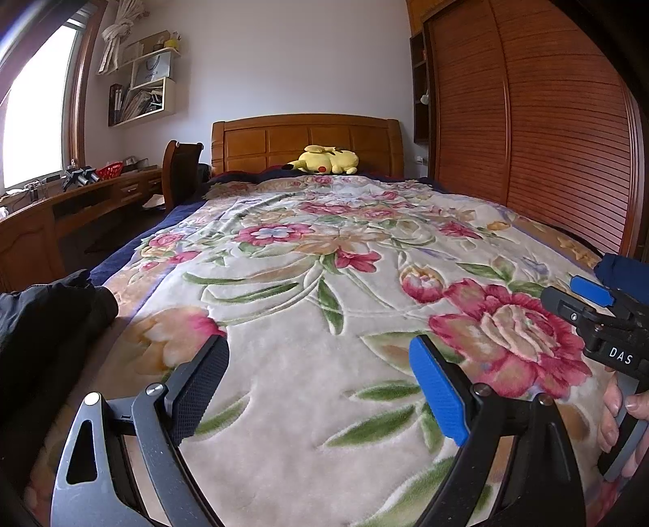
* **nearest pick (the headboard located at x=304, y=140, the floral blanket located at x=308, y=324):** floral blanket
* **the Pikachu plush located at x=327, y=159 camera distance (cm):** 142.5
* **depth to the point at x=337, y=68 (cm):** 138.6
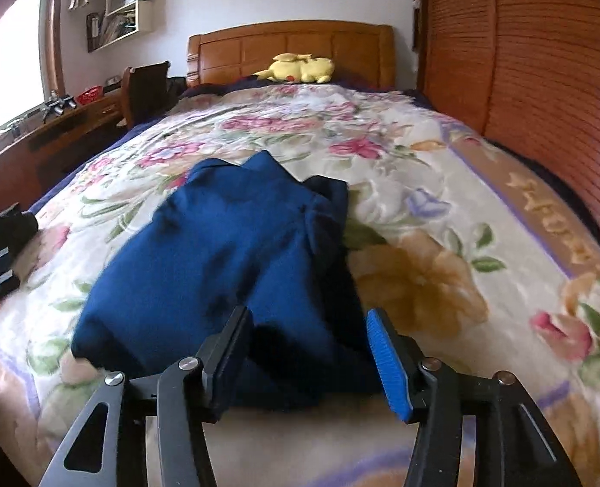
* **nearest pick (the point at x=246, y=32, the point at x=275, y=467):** point at x=275, y=467
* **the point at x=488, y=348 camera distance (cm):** 18.6
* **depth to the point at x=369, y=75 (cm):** 139.0
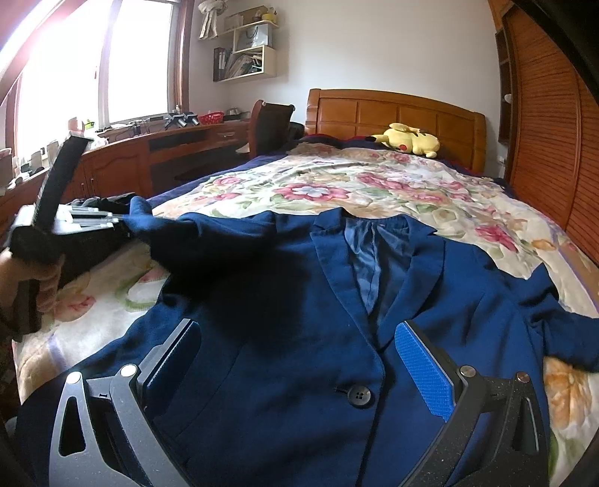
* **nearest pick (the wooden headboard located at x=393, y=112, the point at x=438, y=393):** point at x=438, y=393
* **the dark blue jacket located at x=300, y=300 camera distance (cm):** 23.9
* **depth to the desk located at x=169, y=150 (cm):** 102.4
